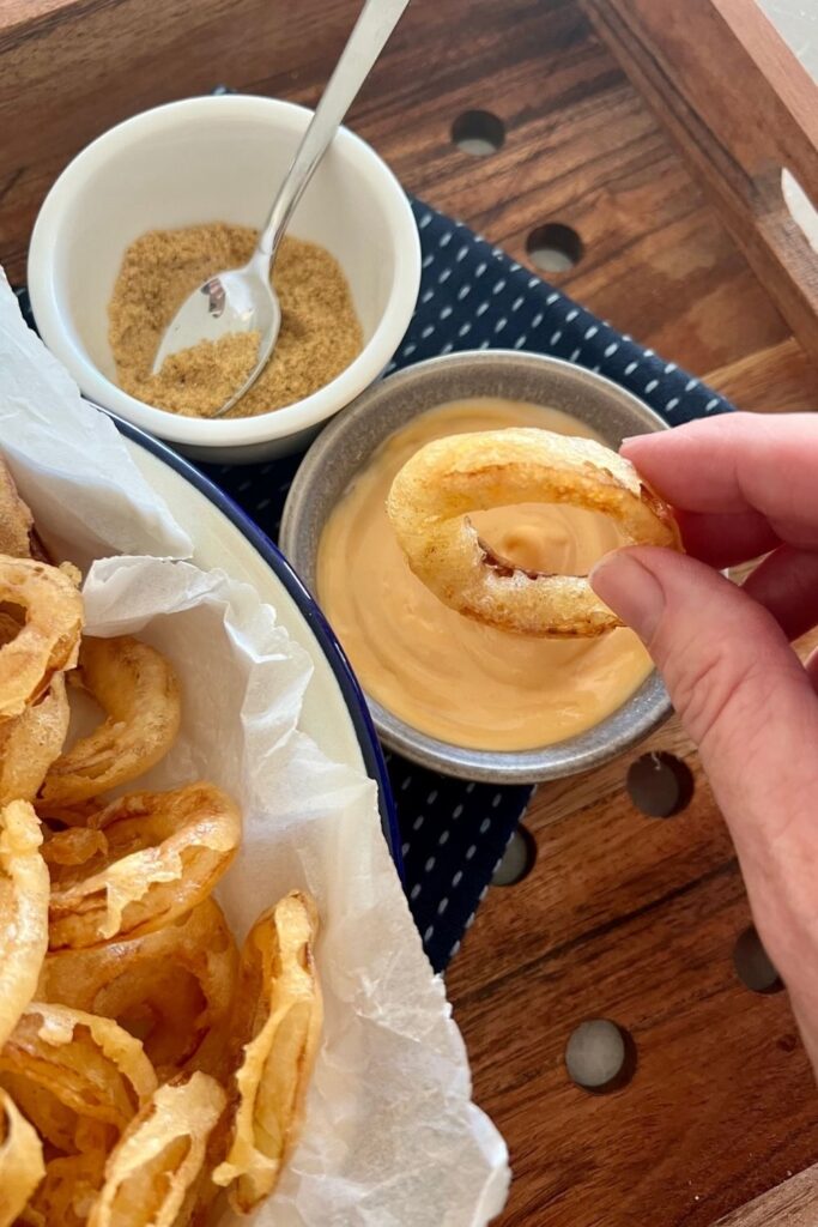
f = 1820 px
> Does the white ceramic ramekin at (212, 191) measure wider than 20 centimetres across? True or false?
False
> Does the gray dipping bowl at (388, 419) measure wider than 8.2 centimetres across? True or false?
True
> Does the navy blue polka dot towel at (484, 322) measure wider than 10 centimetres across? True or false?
True
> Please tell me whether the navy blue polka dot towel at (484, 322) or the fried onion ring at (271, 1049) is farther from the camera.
navy blue polka dot towel
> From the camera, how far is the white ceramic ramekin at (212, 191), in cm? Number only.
45.9
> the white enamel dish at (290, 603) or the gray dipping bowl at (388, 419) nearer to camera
white enamel dish
